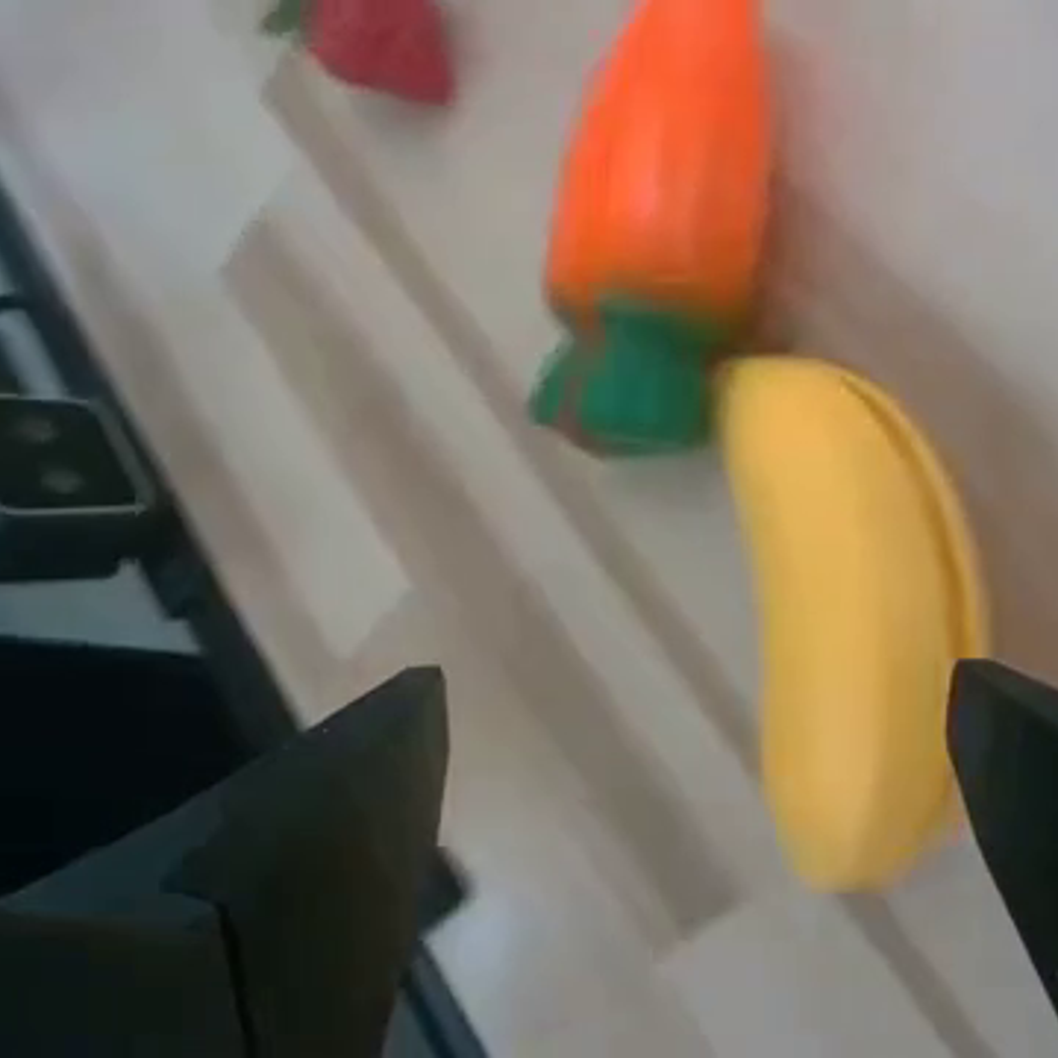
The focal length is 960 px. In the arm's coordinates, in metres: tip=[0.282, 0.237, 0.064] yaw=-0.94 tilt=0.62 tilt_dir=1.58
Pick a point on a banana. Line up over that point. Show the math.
Banana: pixel (847, 612)
Going straight down, the gripper lands at: (827, 649)
Error right in the image ≈ 0.003 m
Error up in the image ≈ 0.006 m
Image right, in the arm's axes = (cos(yaw), sin(yaw)) = (cos(-0.94), sin(-0.94)) = (0.590, -0.808)
Image up, in the arm's axes = (-sin(yaw), cos(yaw)) = (0.808, 0.590)
Move = error right · image right + error up · image up = 0.003 · (0.590, -0.808) + 0.006 · (0.808, 0.590) = (0.007, 0.001) m
New position = tip + move = (0.282, 0.237) + (0.007, 0.001) = (0.289, 0.238) m
Distance to move = √(0.007² + 0.001²) = 0.007 m
Lined up to begin with (within 0.02 m)? 0.007 < 0.02, so yes
